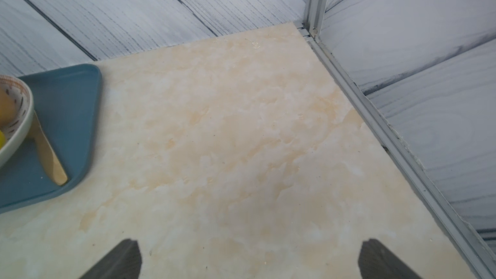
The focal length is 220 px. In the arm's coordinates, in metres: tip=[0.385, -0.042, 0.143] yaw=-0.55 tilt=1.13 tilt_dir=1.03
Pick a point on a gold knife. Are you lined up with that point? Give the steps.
Gold knife: at (54, 171)
Going straight down, the gripper lands at: (261, 270)
Offset right in the image ~ -0.242 m
Offset up in the image ~ 0.089 m
Image right, in the arm's axes = (cos(yaw), sin(yaw)) = (cos(-0.55), sin(-0.55)) = (0.853, -0.523)
Image up, in the arm's axes = (-sin(yaw), cos(yaw)) = (0.523, 0.853)
Move = offset right * image right + offset up * image up = -0.242 * (0.853, -0.523) + 0.089 * (0.523, 0.853) = (-0.160, 0.202) m
New position = tip + move = (0.385, -0.042) + (-0.160, 0.202) = (0.225, 0.160) m
Length of the move = sqrt((-0.160)**2 + 0.202**2) = 0.258 m
Lined up (within 0.02 m)? 0.258 >= 0.02, so no
